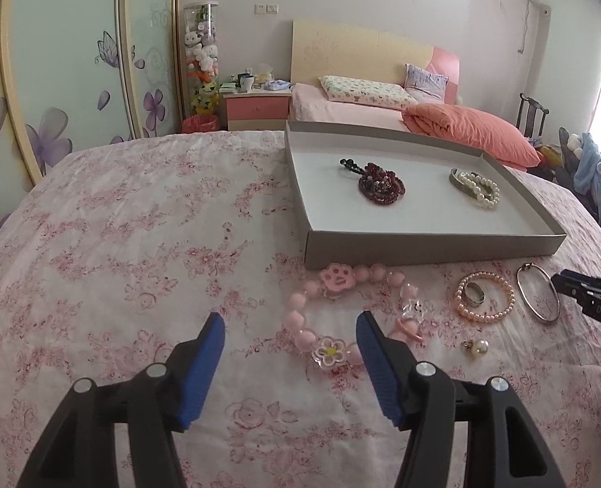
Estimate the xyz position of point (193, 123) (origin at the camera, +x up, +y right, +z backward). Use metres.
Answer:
(0.845, -0.735, -1.636)

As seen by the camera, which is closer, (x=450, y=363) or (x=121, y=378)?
(x=121, y=378)

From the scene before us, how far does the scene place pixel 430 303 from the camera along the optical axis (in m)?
0.169

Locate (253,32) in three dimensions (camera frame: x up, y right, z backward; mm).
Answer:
(1581, -331, -1524)

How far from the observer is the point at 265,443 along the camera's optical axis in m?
0.102

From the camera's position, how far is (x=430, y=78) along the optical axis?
167.8cm

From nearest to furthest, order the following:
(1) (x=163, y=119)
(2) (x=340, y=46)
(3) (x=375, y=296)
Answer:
(3) (x=375, y=296) < (1) (x=163, y=119) < (2) (x=340, y=46)

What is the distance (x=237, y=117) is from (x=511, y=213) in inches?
70.68

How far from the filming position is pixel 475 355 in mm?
136

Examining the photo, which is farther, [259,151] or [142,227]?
[259,151]

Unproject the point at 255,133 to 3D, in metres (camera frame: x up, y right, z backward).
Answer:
(0.156, -0.062, -0.353)

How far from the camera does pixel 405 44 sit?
62.86 inches

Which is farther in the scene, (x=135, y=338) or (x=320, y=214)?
(x=320, y=214)

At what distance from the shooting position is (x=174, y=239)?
0.193 metres

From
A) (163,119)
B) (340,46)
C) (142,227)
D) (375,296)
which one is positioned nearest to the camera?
(375,296)

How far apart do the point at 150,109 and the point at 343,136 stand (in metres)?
1.528

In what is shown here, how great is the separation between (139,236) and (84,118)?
3.359 ft

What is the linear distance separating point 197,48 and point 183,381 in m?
2.034

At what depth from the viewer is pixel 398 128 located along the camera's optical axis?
131.8 centimetres

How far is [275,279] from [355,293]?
53 millimetres

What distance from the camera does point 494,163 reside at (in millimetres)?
324

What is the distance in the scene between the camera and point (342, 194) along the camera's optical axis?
25.1 cm

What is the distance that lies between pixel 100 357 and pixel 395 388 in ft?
0.519
